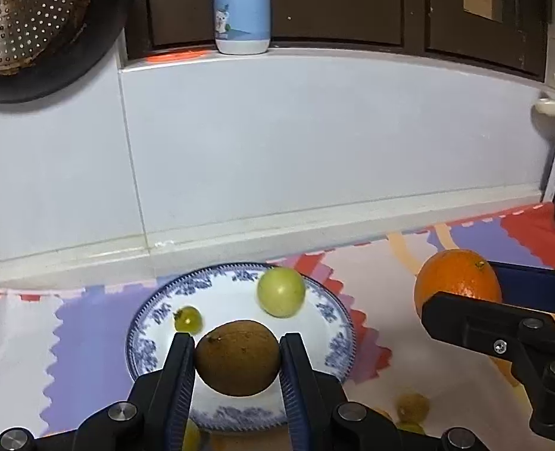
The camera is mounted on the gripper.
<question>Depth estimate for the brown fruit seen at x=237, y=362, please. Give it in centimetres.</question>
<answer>~10.5 cm</answer>
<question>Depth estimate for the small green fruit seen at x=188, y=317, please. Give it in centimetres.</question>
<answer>~33.3 cm</answer>
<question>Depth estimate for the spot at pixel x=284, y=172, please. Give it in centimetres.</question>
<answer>~41.6 cm</answer>
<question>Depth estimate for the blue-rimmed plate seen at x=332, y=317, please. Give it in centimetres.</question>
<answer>~35.6 cm</answer>
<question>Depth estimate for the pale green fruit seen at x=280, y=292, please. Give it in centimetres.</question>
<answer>~34.8 cm</answer>
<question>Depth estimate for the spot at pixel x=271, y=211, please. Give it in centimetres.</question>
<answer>~43.6 cm</answer>
